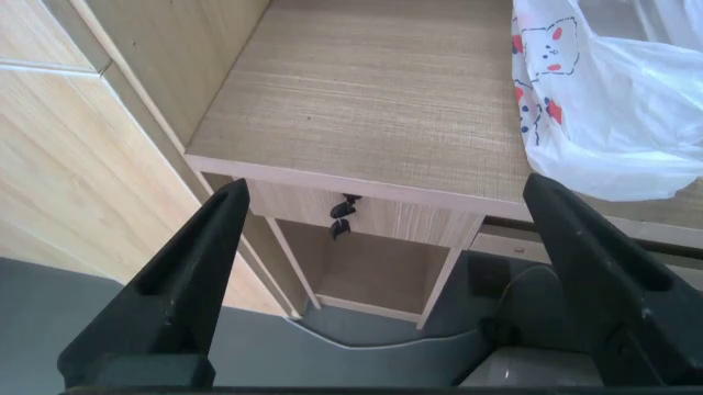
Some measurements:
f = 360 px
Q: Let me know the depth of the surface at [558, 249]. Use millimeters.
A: 107 mm
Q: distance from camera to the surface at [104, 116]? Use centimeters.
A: 33.1 cm
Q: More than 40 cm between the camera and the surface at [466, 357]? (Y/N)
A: Y
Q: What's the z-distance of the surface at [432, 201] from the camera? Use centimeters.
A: 35.8 cm
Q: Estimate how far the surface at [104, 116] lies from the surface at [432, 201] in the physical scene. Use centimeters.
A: 32.2 cm
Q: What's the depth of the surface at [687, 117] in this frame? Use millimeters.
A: 229 mm
